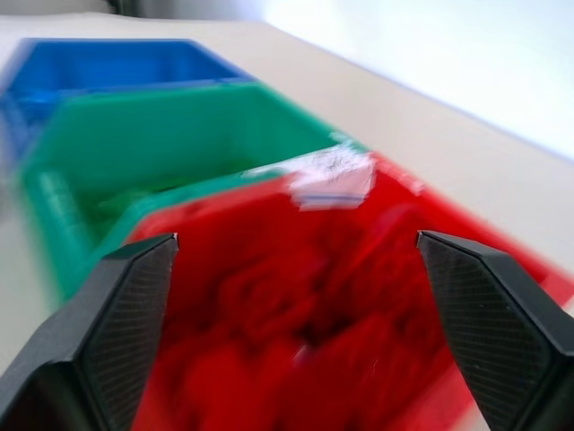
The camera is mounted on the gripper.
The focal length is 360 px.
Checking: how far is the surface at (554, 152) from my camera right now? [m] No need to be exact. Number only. 0.48
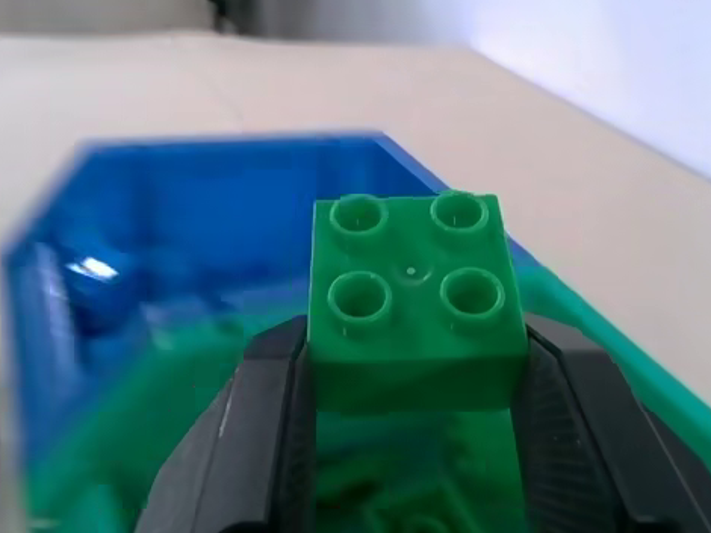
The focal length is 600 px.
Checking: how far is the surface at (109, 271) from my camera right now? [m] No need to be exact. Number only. 0.23
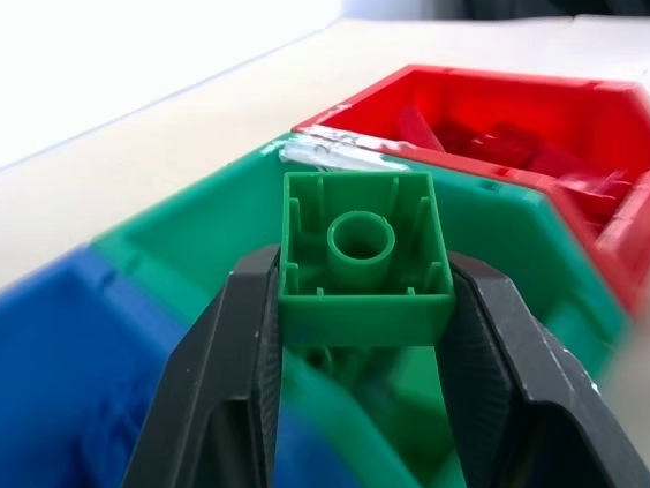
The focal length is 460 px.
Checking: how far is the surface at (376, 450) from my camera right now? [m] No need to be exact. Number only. 0.09
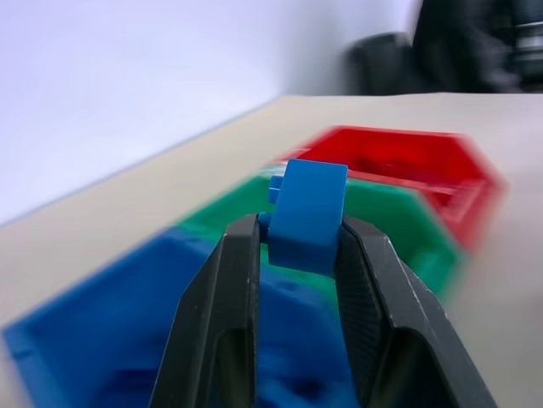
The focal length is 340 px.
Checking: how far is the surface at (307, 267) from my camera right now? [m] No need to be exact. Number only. 0.09
